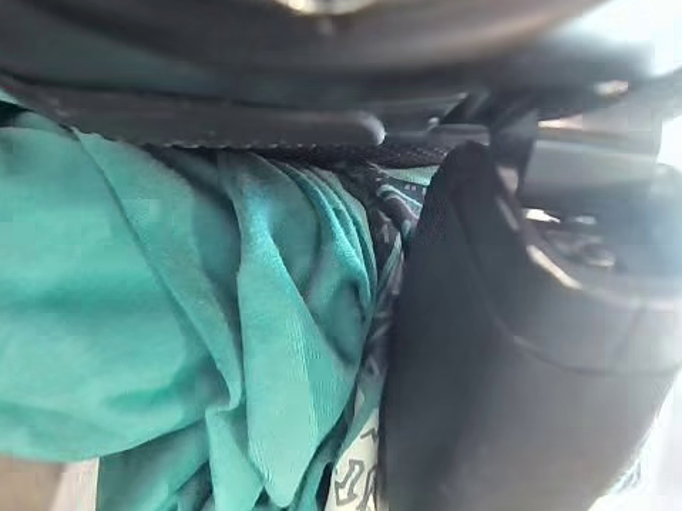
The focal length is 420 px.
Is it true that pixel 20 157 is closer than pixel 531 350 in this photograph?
No

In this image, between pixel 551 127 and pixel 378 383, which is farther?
pixel 378 383

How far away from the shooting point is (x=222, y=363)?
0.246 ft

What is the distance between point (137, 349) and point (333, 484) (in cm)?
4.6

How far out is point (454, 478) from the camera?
6.6 centimetres

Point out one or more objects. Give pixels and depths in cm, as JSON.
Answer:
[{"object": "green cloth", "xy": [137, 279], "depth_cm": 7.6}]

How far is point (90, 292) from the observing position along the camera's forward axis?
7.5cm

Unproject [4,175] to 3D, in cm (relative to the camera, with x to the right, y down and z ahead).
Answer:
(-5.9, -1.4, 7.2)

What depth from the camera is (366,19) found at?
0.046 metres

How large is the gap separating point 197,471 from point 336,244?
5.5cm

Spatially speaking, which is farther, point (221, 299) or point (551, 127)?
point (221, 299)

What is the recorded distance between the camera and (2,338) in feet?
0.237

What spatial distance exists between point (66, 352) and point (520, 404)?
0.240ft

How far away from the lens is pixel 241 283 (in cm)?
7.4

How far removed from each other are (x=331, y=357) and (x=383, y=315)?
0.047ft

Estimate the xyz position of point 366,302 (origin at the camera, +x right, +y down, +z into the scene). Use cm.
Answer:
(0.5, 0.9, 8.4)

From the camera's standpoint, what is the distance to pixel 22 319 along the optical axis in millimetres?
73

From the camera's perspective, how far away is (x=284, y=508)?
0.284 feet
